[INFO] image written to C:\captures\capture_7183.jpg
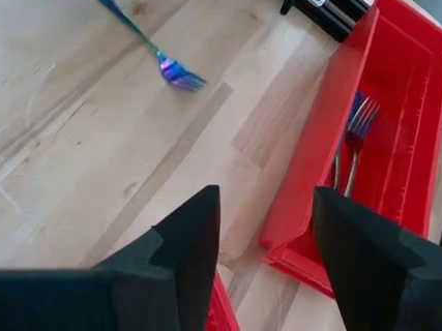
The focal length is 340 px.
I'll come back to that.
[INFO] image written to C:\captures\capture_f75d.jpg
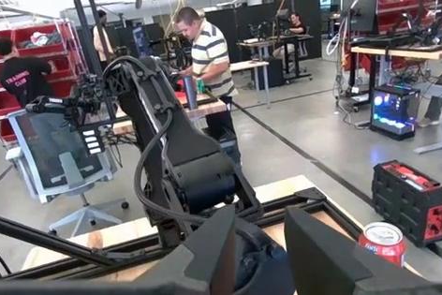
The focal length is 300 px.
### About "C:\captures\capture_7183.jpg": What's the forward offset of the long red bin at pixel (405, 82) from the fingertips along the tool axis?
Around 31.0 cm forward.

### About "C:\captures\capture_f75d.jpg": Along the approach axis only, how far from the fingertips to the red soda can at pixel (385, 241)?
It's 28.6 cm.

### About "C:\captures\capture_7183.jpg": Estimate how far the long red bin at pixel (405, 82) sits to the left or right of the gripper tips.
It comes to 19.2 cm to the right.

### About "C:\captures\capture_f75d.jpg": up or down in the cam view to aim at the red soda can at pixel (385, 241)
Down in the wrist-cam view.

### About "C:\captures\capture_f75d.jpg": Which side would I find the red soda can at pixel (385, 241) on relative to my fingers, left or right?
Right!

